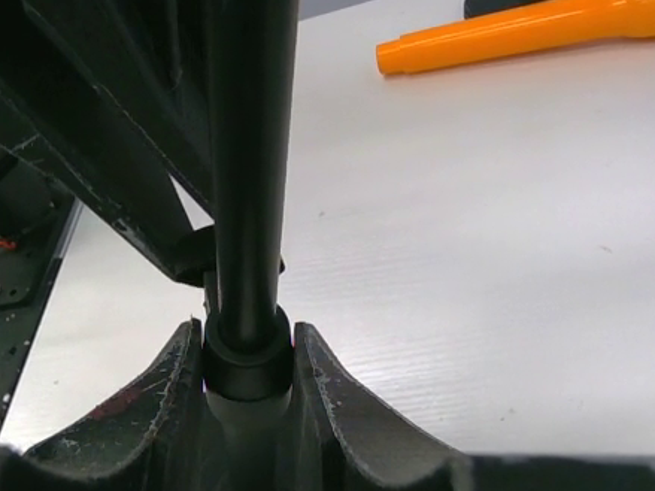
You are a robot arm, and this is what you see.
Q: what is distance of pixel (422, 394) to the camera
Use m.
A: 0.308
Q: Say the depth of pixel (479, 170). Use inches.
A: 16.0
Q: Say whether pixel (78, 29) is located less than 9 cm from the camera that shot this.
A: no
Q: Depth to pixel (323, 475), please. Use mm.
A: 80
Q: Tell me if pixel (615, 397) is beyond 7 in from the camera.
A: yes
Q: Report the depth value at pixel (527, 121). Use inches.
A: 16.7
